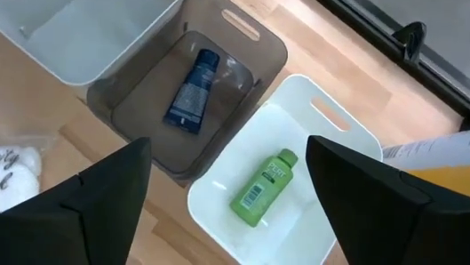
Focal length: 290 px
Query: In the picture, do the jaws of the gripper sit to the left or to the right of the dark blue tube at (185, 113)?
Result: right
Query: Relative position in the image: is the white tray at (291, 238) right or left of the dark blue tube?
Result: right
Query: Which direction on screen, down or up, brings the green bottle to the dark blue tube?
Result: up
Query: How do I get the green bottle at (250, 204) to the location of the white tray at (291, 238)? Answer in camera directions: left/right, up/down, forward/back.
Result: right by 5.1 cm, then down by 4.6 cm, then forward by 1.4 cm
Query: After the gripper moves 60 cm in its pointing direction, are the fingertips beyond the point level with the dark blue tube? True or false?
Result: true
